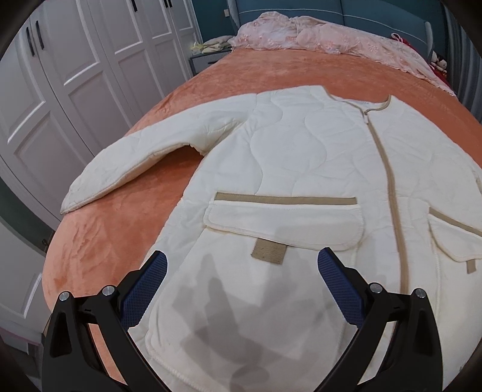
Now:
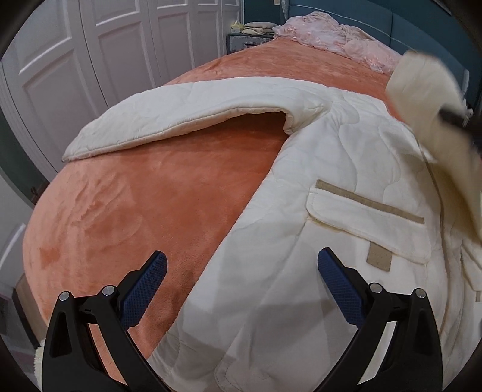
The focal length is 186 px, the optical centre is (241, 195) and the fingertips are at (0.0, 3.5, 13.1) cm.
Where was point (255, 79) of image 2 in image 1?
[189, 111]
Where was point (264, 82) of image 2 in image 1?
[194, 112]
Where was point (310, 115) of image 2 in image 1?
[218, 135]
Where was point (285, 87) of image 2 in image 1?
[207, 113]
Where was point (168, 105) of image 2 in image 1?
[123, 157]
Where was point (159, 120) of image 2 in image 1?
[117, 171]
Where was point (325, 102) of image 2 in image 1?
[241, 114]
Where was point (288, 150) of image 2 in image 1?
[195, 174]
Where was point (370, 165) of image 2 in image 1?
[281, 161]
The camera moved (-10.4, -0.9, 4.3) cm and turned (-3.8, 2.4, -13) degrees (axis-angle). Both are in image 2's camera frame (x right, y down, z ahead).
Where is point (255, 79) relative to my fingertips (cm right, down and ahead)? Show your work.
In image 1: (189, 111)
Lens distortion: too large to triangulate
Depth ≈ 26.6 cm
Right of the camera ≈ 2.4 cm
Down from the camera ≈ -19.4 cm
From the fingertips = (right, down, depth) - fingertips = (2.4, -19.4, 26.6) - (0.0, 3.5, 13.1) = (2.4, -22.9, 13.5) cm
Between the fingers? no
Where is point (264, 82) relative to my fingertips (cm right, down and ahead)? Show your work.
In image 1: (194, 112)
Lens distortion: too large to triangulate
Depth ≈ 25.1 cm
Right of the camera ≈ 3.7 cm
Down from the camera ≈ -17.7 cm
From the fingertips = (right, down, depth) - fingertips = (3.7, -17.7, 25.1) - (0.0, 3.5, 13.1) = (3.7, -21.2, 12.0) cm
Between the fingers? no
